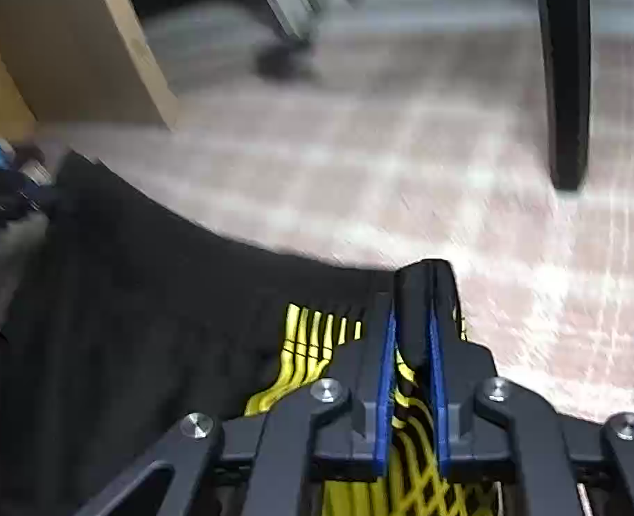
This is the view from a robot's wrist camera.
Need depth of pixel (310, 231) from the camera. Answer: 0.198 m
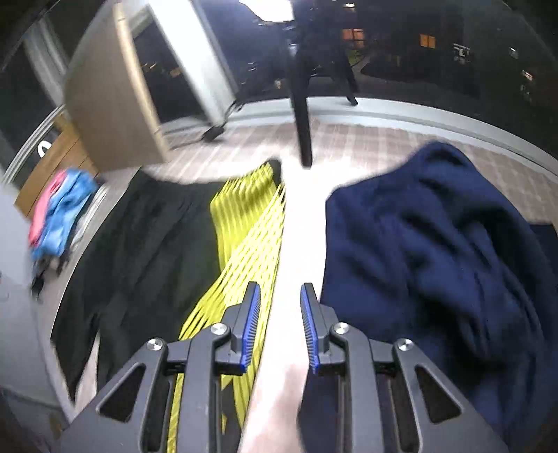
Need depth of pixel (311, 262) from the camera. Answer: 0.182 m
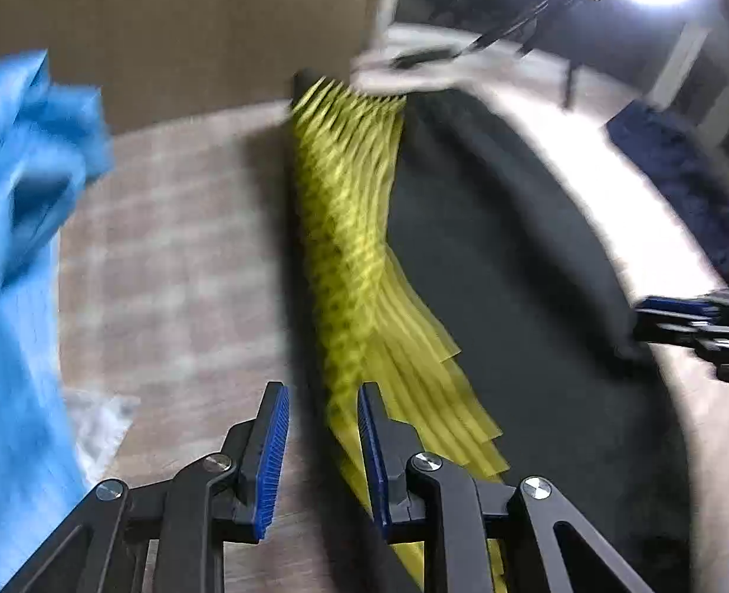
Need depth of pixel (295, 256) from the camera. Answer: 0.199 m
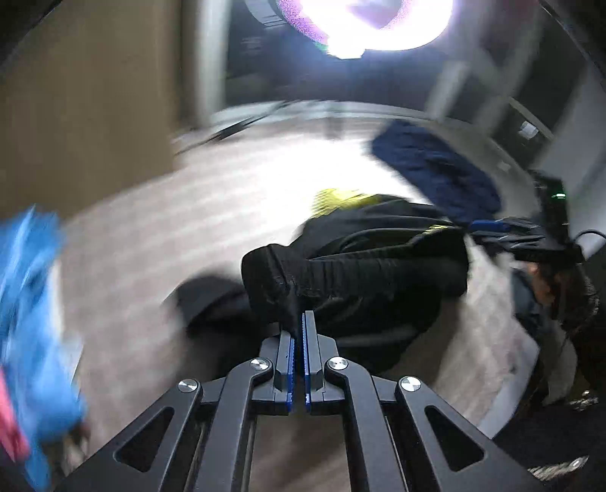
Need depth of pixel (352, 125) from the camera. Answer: 0.486 m
